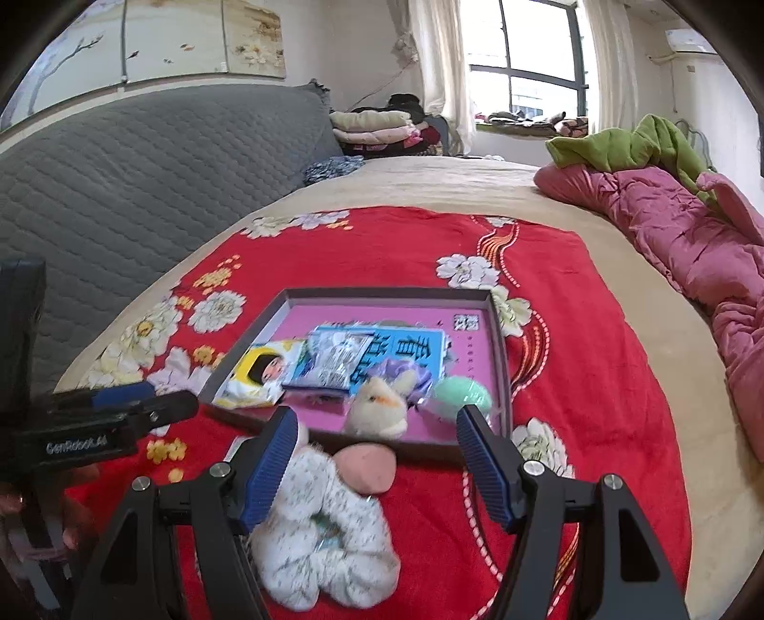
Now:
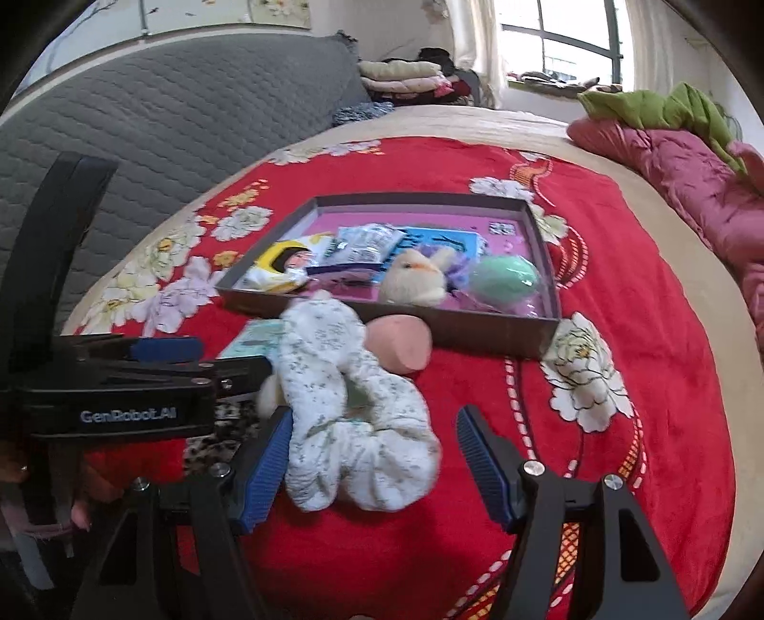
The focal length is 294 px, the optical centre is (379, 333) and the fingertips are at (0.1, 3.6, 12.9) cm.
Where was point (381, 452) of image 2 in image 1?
[350, 572]
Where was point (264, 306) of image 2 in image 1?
[246, 422]
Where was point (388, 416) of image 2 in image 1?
[355, 544]
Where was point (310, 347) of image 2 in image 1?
[284, 506]
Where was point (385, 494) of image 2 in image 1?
[357, 598]
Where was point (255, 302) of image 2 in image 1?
[237, 418]
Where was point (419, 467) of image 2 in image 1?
[381, 580]
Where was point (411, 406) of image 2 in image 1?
[373, 536]
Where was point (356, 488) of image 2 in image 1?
[335, 593]
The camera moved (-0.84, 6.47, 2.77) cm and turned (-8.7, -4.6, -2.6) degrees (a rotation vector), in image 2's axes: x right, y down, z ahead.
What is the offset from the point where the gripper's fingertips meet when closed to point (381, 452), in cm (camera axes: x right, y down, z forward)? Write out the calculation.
In image 1: (350, 572)
Lens distortion: too large to triangulate
Depth ~ 12.0 cm
Right of the camera ~ 0.1 cm
Down from the camera ~ 5.1 cm
Offset = (right, down, depth) - fingertips = (0.1, 5.1, 12.0) - (0.1, 3.6, 12.9) = (0.0, 1.5, -0.9) cm
If I closed now, would that point be between the fingertips? maybe
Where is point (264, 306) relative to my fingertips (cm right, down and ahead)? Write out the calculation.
In image 1: (246, 422)
Lens distortion: too large to triangulate
Depth ~ 24.2 cm
Right of the camera ~ -10.0 cm
Down from the camera ~ -2.4 cm
Offset = (right, down, depth) - fingertips = (-10.0, -2.4, 24.2) - (0.1, 3.6, 12.9) = (-10.1, -6.0, 11.3) cm
If I closed now, would that point be between the fingertips? no
